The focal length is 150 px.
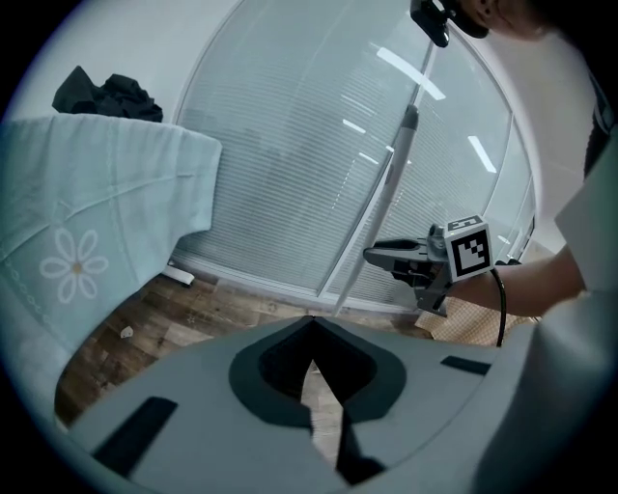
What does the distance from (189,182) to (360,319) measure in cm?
125.9

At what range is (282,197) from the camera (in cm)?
68.1

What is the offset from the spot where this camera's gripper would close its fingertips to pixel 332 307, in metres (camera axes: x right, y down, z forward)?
(0.152, 0.393, 0.885)

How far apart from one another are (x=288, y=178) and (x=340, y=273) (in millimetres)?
646

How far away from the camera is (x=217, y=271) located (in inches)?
32.00

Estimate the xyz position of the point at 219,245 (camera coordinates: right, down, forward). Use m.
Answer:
(-0.528, 0.001, 0.772)

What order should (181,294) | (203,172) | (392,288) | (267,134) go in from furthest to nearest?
(392,288) → (181,294) → (267,134) → (203,172)

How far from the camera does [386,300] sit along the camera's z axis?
111.7 centimetres

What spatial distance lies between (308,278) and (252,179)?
65.7 centimetres

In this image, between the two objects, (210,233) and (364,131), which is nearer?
(364,131)

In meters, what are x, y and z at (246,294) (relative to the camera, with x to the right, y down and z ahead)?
(-0.382, 0.298, 0.813)

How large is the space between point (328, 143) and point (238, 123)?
416mm

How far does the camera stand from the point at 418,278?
205 millimetres

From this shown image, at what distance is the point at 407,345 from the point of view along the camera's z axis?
0.190 feet

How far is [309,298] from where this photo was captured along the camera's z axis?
965 mm

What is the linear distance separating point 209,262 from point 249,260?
0.280m

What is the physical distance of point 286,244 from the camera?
0.801 metres

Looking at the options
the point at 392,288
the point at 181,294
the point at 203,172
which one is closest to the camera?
the point at 203,172

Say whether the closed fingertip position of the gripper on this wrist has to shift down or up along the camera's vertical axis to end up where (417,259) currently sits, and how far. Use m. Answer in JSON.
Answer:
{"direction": "up", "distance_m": 0.034}

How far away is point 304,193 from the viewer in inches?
26.80

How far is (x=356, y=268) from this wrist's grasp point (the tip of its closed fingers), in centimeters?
17.8

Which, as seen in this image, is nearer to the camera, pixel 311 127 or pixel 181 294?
pixel 311 127

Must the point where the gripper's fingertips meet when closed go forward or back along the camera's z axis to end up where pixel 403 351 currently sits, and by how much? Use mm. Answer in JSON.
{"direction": "back", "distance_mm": 56}

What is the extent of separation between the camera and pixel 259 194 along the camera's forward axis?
2.177ft

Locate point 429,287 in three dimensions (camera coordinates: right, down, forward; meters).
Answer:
(0.186, 0.066, 0.187)

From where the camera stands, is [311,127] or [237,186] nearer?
[311,127]

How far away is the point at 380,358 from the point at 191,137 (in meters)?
0.630
